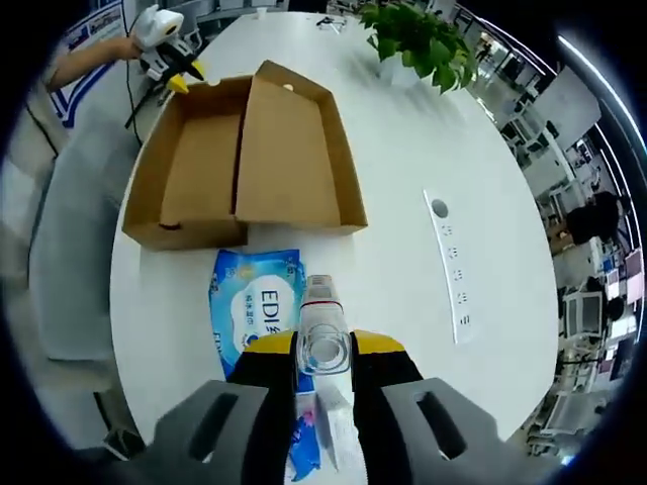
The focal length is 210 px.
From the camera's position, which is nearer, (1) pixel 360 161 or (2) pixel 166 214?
(2) pixel 166 214

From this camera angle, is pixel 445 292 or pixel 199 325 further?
pixel 445 292

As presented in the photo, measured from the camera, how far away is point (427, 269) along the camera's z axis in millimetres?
312

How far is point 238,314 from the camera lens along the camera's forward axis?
214mm

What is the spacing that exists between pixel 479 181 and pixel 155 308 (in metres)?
0.71

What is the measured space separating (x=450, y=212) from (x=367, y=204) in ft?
0.59

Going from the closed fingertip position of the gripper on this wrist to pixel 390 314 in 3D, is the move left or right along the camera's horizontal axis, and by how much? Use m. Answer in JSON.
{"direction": "right", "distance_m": 0.083}

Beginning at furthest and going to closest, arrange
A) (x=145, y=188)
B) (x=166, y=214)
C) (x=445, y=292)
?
1. (x=445, y=292)
2. (x=166, y=214)
3. (x=145, y=188)

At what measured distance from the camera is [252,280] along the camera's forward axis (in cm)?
22.9

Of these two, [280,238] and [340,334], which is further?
[280,238]

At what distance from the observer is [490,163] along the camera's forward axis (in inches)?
18.57

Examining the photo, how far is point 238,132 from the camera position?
336 mm

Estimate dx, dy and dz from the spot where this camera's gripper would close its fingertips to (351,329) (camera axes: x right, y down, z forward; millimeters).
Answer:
(24, 66, 135)

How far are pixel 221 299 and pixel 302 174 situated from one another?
19.3 centimetres

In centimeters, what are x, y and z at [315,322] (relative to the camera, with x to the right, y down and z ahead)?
(-0.5, 4.6, 11.0)

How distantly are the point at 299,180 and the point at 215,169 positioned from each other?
0.501ft

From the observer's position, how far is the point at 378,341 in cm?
9.3

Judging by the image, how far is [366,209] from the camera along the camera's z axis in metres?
0.33

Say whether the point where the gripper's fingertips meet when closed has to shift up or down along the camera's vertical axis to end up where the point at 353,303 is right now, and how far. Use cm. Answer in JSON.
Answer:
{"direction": "down", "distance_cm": 3.2}

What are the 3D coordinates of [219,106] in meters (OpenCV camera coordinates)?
(-0.207, -0.263, 0.326)

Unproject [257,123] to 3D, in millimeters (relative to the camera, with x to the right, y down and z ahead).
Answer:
(-93, -159, 253)

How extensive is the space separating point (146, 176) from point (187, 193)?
0.08 metres

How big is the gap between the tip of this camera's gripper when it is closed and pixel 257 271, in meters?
0.14

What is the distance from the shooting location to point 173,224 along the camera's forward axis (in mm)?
186

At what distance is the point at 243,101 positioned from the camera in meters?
0.33

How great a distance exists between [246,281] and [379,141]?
0.35 metres

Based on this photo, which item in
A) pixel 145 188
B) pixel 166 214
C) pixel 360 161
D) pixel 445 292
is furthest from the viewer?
pixel 360 161
